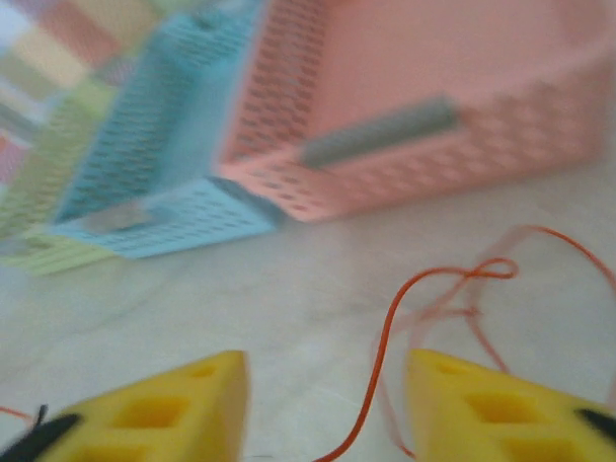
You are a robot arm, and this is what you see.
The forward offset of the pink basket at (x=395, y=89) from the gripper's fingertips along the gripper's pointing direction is 0.259 meters.
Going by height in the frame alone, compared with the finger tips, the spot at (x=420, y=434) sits lower.
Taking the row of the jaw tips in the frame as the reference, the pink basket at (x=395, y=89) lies above it.
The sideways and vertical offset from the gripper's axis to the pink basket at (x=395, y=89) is 0.057 meters right and 0.027 meters up.
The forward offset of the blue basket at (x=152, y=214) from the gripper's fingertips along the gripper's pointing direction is 0.186 meters.
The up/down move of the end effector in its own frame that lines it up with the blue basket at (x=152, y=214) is 0.048 meters down.
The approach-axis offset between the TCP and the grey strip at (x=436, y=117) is 0.104 meters.
